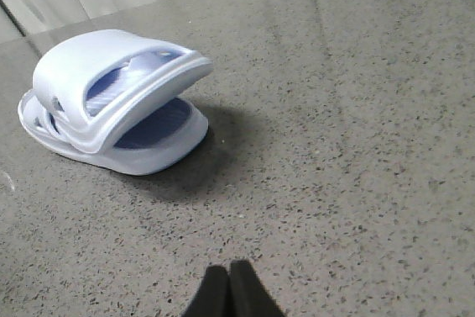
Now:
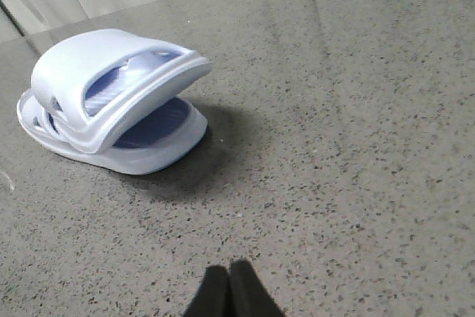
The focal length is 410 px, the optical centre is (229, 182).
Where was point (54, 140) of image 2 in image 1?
[56, 141]
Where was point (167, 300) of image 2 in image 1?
[169, 301]
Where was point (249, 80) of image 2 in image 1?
[251, 80]
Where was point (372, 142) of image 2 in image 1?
[374, 143]
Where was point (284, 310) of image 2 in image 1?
[286, 312]
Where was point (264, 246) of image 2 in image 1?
[266, 247]
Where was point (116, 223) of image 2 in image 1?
[117, 223]
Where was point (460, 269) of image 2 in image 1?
[463, 271]
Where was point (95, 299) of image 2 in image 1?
[96, 300]
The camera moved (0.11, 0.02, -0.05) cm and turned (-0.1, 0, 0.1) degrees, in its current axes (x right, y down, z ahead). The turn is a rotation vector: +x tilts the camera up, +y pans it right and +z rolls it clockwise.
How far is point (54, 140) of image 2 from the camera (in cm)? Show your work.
Same point in image 1: (56, 141)
Lens distortion: small
Corrected for the turn = (56, 141) rotated by (0.1, 0, -0.1) degrees = (56, 141)
Parallax in x = 56 - 54 = 2 px, too small to triangulate
Depth: about 38.1 cm
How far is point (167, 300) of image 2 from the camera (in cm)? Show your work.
Same point in image 1: (169, 301)
Lens distortion: small
Corrected for the turn = (169, 301) rotated by (0.1, 0, -0.1) degrees = (169, 300)
Parallax in x = 169 - 167 = 2 px, too small to triangulate
Depth: about 22.2 cm
